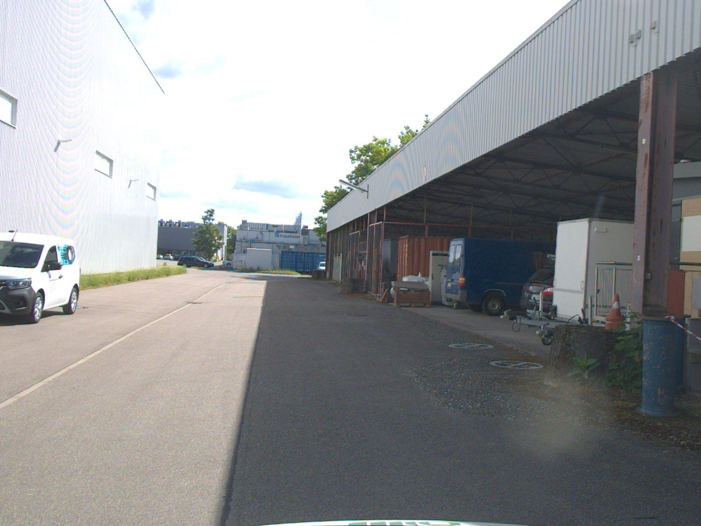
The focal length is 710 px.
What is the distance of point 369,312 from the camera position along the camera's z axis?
21622mm

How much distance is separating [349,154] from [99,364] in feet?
209

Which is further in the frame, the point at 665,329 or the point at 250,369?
the point at 250,369

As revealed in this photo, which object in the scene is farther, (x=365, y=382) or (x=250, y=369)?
(x=250, y=369)

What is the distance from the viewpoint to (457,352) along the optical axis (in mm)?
12415

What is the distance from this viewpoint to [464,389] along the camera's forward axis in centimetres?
867

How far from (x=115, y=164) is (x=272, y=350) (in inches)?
1352

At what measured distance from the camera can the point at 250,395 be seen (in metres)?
8.13

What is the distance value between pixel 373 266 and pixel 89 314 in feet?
55.9

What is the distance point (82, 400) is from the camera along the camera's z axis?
7.87 meters

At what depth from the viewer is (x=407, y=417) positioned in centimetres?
705

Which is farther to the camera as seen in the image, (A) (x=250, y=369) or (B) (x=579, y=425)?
(A) (x=250, y=369)

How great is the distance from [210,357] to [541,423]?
6.01 metres

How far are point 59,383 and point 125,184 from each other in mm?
39431

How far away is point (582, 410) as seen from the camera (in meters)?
7.49

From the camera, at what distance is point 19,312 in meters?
14.2

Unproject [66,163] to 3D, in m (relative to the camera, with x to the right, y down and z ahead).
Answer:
(-13.10, -4.36, 32.93)

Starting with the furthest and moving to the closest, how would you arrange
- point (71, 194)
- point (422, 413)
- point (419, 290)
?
point (71, 194), point (419, 290), point (422, 413)

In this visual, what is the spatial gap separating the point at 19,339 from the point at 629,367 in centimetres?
1010

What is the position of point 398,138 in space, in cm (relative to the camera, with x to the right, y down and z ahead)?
(473, -1167, 6936)

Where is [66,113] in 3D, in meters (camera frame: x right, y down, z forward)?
(-12.98, -6.51, 32.65)

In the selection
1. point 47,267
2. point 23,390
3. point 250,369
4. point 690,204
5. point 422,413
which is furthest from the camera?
point 47,267

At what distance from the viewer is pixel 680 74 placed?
8.96 m
